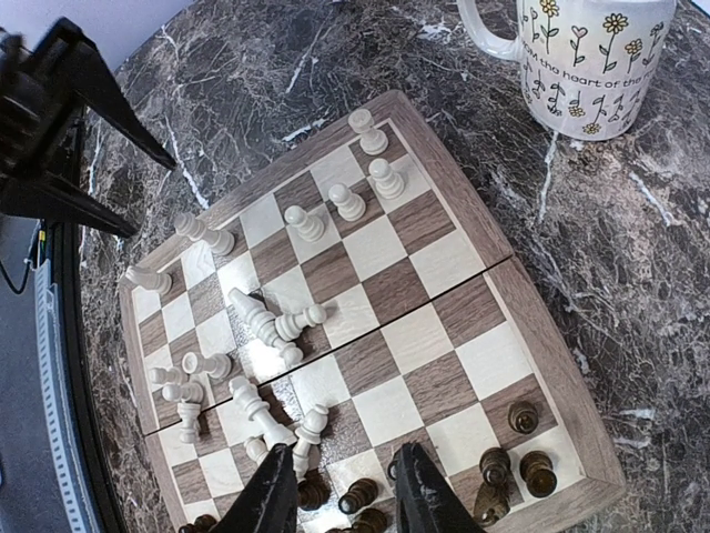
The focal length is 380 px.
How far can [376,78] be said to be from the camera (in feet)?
0.933

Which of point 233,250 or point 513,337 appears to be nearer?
point 513,337

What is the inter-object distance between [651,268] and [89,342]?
493 millimetres

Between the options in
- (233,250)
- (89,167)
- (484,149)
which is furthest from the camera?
(89,167)

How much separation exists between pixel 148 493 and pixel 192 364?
0.171 meters

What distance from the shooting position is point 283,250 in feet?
0.793

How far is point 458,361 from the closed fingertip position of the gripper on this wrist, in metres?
0.106

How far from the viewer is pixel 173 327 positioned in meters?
0.262

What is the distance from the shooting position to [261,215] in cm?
25.7

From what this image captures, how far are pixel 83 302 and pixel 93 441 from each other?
0.155 meters

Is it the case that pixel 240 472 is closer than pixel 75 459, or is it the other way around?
pixel 240 472

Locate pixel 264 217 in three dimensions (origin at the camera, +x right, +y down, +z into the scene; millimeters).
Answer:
(-55, -34, 255)

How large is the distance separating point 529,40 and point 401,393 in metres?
0.203

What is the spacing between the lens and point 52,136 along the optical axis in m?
0.139

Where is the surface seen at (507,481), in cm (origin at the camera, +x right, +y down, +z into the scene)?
(8.1, 10.6, 15.6)

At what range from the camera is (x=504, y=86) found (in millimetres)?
240

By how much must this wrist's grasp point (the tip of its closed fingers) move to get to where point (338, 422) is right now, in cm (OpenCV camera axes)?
(-0.4, 3.3, 10.4)

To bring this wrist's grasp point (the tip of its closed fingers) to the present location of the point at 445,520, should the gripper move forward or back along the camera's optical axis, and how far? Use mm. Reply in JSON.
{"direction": "back", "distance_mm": 35}

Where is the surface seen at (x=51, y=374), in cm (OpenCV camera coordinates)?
(-35.7, 13.0, 35.6)

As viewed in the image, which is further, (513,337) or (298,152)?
(298,152)

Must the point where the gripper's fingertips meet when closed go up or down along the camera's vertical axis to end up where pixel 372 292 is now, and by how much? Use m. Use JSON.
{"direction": "up", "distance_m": 0.038}

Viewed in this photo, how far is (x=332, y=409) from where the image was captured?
7.92 inches

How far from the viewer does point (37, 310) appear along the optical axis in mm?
406

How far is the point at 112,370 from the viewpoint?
0.316 metres

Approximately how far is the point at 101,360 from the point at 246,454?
0.722 ft

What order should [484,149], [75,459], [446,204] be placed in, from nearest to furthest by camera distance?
[446,204] → [484,149] → [75,459]
